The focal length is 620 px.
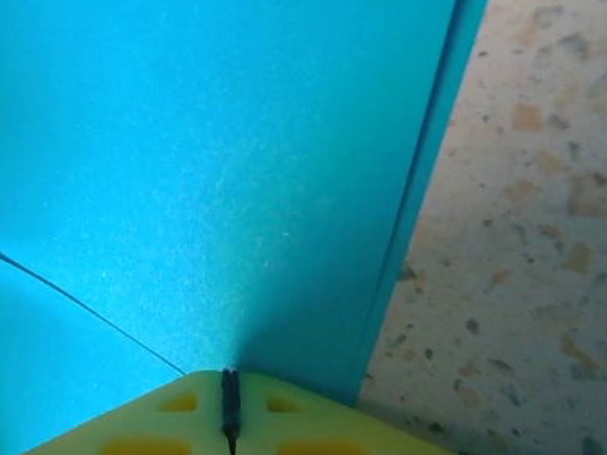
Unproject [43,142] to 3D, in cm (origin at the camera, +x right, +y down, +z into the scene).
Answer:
(-4.9, -1.6, 11.0)

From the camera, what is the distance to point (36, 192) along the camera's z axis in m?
0.115

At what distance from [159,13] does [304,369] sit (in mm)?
55

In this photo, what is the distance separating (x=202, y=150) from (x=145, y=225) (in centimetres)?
1.9

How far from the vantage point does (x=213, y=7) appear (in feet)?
0.267

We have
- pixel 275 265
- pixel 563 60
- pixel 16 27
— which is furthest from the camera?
pixel 16 27

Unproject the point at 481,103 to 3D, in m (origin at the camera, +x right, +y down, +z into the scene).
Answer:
(0.019, -0.013, 0.067)

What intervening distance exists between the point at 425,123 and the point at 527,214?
0.047ft

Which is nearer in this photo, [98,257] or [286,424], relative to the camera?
[286,424]

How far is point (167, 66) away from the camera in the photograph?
8.9 cm

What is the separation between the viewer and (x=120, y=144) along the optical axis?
0.098m

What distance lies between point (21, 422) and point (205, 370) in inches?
2.84

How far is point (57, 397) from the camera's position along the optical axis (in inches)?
4.96

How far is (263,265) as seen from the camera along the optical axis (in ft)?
0.287

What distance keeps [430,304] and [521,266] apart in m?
0.012

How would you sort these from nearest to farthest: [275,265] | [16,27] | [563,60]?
[563,60]
[275,265]
[16,27]

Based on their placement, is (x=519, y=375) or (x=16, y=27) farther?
(x=16, y=27)

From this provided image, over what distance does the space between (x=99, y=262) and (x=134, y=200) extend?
0.016 meters

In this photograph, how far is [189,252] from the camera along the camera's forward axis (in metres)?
0.095

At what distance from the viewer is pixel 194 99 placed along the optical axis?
0.087 meters

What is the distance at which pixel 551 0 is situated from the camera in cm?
6.1

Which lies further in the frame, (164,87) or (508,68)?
(164,87)

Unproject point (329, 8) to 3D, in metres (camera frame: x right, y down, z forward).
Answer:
(0.003, -0.026, 0.073)
